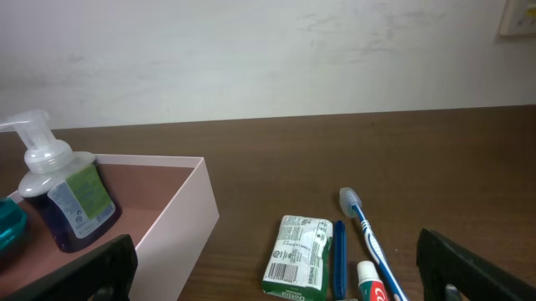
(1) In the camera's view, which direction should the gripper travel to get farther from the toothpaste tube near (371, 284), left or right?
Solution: left
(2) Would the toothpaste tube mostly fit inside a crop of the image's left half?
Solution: no
